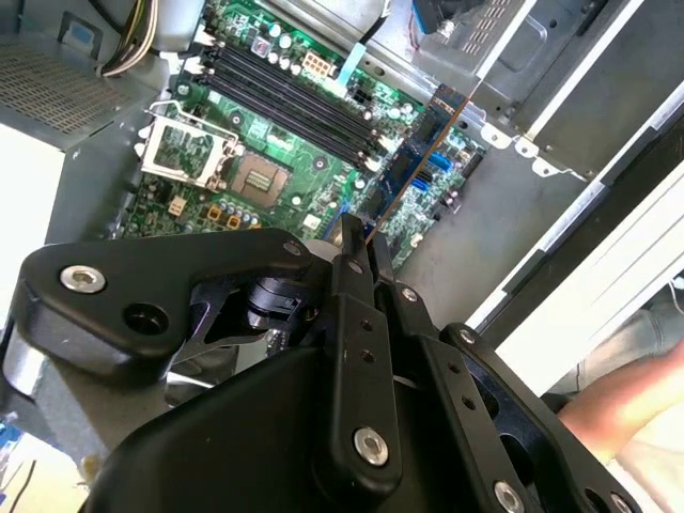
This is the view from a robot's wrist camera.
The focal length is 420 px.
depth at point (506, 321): 9.9 inches.
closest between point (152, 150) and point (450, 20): Point (450, 20).
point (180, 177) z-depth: 13.3 inches.
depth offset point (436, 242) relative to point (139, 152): 2.5 inches.
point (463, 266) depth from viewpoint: 12.9 inches.
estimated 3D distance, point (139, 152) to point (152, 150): 0.4 inches.
